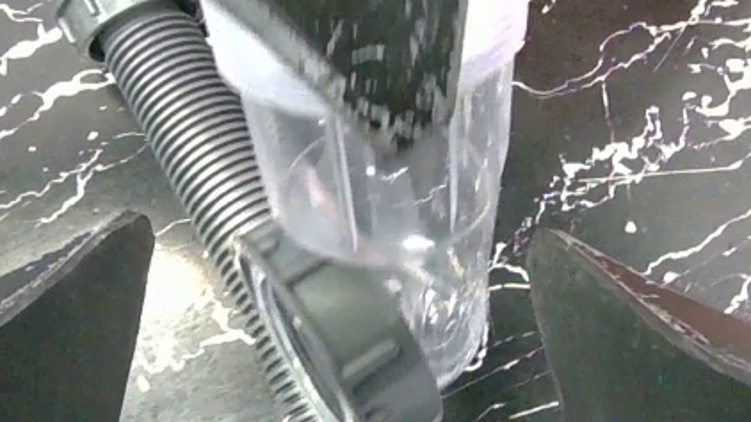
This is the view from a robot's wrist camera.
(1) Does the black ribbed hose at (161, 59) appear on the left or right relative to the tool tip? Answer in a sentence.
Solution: To grasp the black ribbed hose at (161, 59), the jaws have to slide left.
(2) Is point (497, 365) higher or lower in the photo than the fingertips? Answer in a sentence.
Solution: Point (497, 365) is lower in the photo.
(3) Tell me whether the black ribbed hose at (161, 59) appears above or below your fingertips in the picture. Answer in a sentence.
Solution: In the picture, the black ribbed hose at (161, 59) is above the fingertips.
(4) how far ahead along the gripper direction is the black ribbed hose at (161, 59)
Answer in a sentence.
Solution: Moving straight along its axis, the tool tip reaches the level of the black ribbed hose at (161, 59) after 0.145 m.
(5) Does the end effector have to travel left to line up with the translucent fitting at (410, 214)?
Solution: no
